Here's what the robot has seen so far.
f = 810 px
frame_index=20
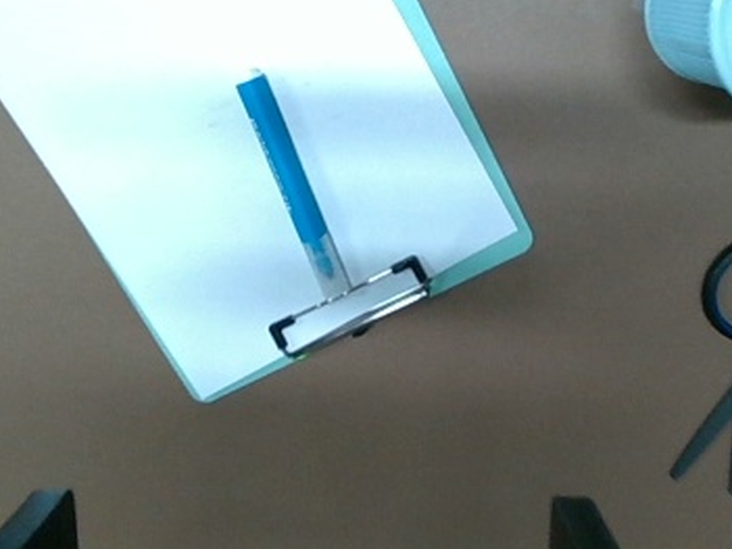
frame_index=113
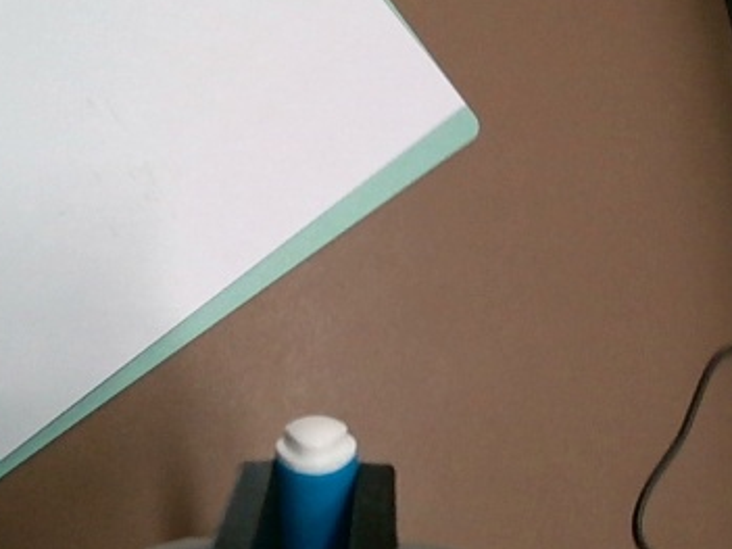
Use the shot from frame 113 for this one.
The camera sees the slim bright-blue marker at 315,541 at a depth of 15 centimeters.
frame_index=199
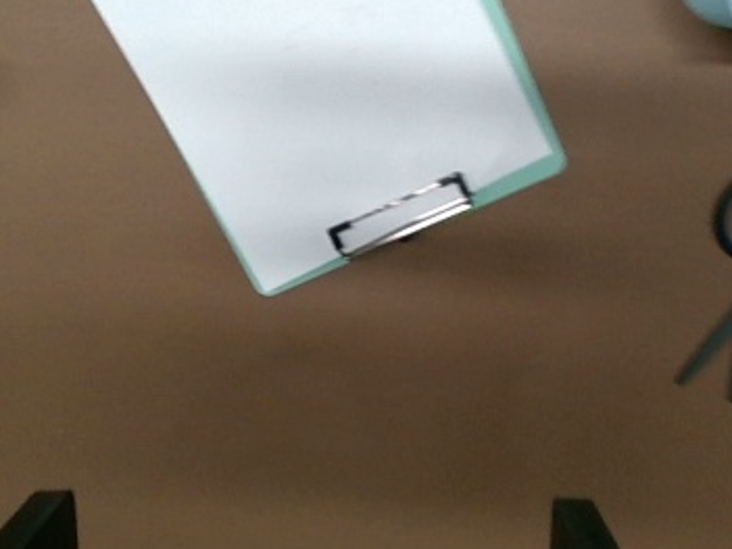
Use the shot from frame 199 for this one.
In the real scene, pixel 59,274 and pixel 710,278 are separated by 44 centimeters, point to point.
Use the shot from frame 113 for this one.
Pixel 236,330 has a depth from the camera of 41 centimeters.
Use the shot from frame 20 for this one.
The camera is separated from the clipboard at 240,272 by 46 centimeters.
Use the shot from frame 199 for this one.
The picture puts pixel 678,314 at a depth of 54 centimeters.
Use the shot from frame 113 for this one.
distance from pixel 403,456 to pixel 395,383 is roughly 4 centimeters
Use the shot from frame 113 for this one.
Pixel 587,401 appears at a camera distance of 44 centimeters.
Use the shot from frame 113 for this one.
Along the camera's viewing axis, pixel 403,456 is 42 centimeters out.
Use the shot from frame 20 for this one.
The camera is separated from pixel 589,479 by 50 centimeters.
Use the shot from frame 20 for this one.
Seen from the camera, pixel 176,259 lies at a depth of 46 centimeters.
